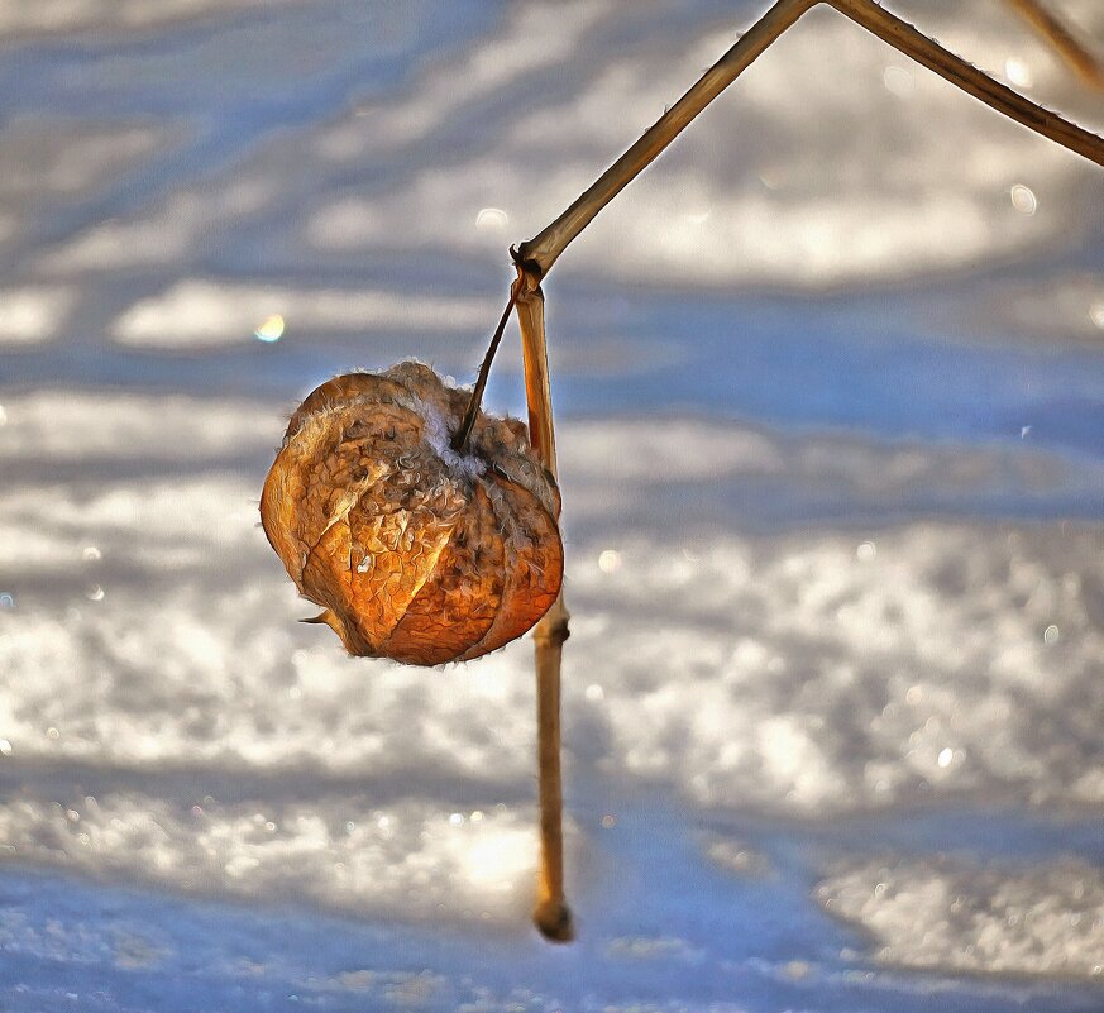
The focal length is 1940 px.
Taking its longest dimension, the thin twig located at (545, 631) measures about 99 millimeters.
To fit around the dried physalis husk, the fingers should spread 40 millimeters.
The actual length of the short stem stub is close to 23 millimeters.
